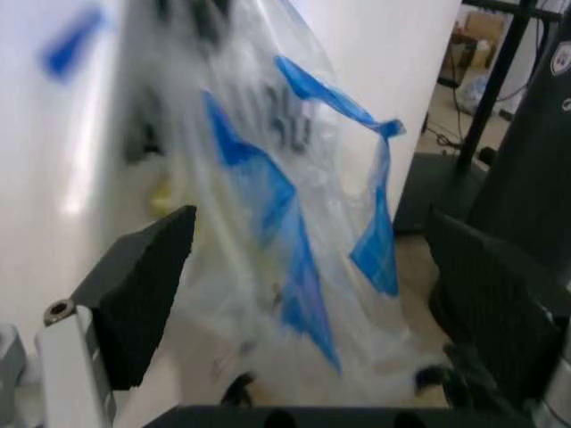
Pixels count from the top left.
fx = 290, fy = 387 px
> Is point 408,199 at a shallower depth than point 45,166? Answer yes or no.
No.
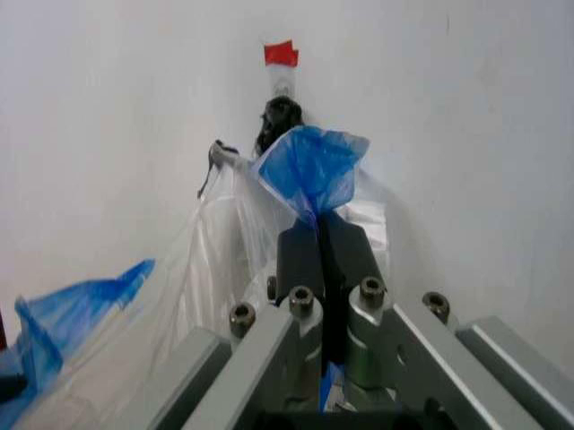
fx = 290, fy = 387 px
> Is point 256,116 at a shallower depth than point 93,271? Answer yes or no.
Yes.
